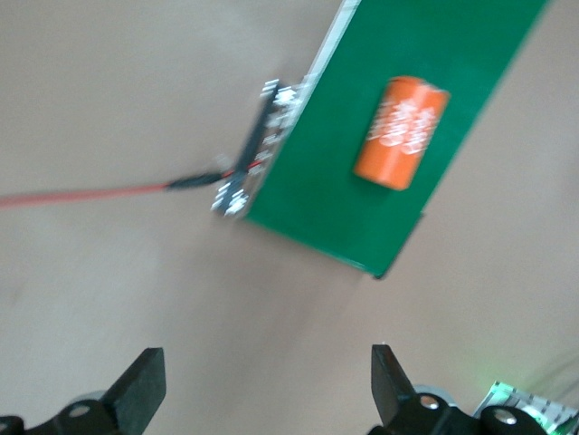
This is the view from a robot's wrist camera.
Q: Based on this photo, what's the distance between the point at (275, 170) and the point at (410, 41) in millimetres? A rough figure will do. Answer in a sentence.
A: The actual distance between the point at (275, 170) and the point at (410, 41) is close to 151 millimeters.
Q: What is the true 3D distance from the point at (240, 340) to the point at (384, 44) in millimetres? A rough figure will do. Answer in a sentence.
A: The real-world distance between the point at (240, 340) and the point at (384, 44) is approximately 347 millimeters.
Q: Where along the depth axis is the point at (410, 41), counting from the camera in millimetres? A rough figure will do. Answer in a sentence.
A: Relative to the camera, the point at (410, 41) sits at a depth of 282 millimeters.
Q: In this picture, how far from the camera is the point at (240, 340) in millimetres? A rough figure will do. Answer in a sentence.
A: The point at (240, 340) appears at a camera distance of 423 millimeters.
